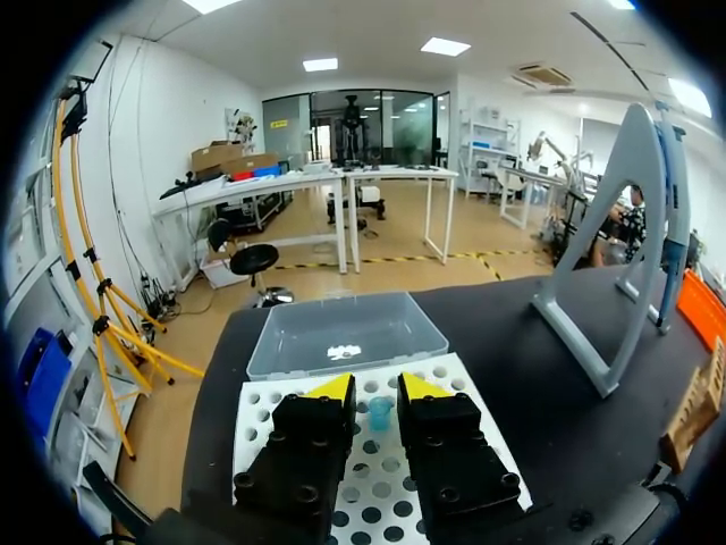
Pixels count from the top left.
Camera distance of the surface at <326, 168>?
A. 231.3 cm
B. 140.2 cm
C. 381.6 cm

B

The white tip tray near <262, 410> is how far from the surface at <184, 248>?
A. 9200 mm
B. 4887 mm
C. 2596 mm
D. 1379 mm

C

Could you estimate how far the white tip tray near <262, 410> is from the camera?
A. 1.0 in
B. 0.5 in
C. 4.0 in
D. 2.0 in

C

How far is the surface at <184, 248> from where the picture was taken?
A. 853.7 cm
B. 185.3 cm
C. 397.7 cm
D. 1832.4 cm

B

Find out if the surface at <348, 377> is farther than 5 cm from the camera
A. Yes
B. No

A

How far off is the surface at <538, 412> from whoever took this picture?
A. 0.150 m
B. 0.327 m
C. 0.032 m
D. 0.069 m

A

